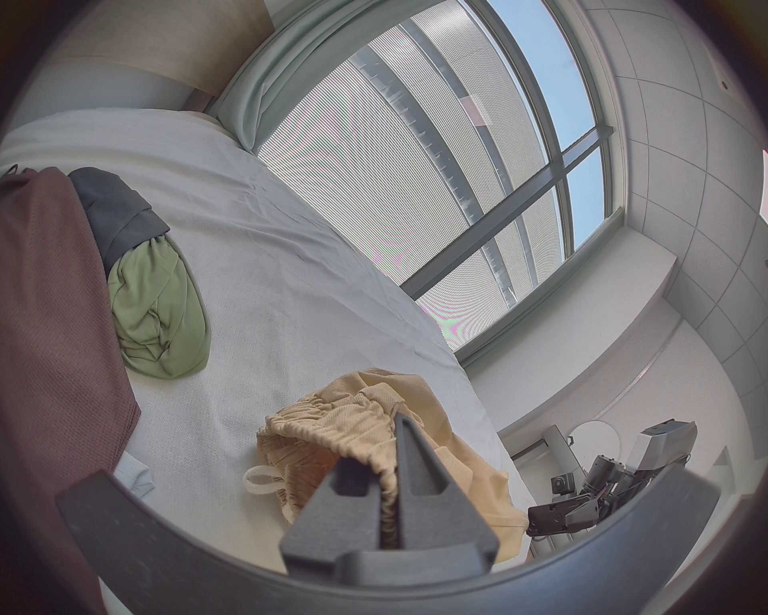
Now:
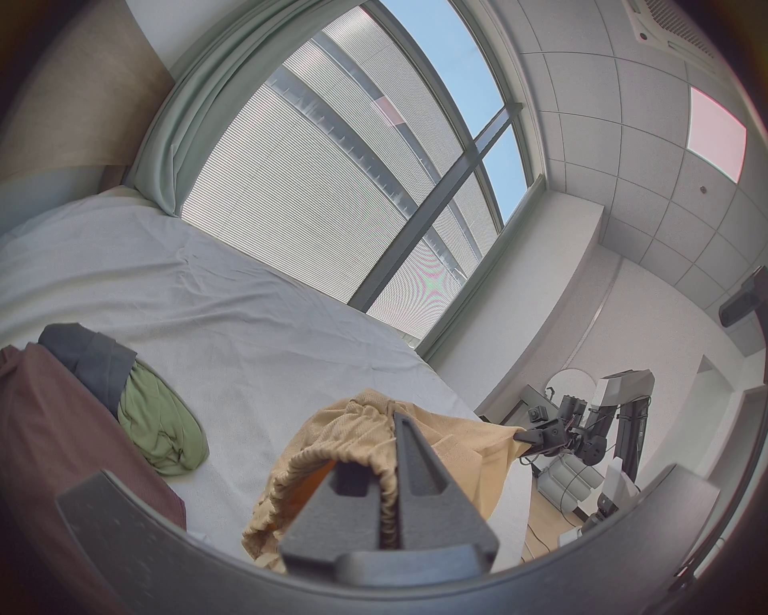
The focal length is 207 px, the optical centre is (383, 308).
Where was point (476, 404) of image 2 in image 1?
[498, 428]
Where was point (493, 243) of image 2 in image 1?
[555, 270]
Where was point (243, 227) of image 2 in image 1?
[315, 181]
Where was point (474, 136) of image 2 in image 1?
[562, 149]
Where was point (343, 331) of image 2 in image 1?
[392, 307]
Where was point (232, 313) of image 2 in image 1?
[288, 244]
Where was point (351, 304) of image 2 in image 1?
[401, 288]
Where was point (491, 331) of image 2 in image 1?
[534, 357]
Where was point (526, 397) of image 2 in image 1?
[549, 437]
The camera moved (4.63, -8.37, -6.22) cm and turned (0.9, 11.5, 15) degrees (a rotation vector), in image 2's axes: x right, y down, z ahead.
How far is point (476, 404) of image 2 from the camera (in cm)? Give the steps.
Same point in image 1: (498, 428)
Lens distortion: too large to triangulate
Depth by eye ≈ 182.9 cm
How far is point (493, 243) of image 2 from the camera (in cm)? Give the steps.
Same point in image 1: (555, 270)
Lens distortion: too large to triangulate
Depth by eye ≈ 209.7 cm
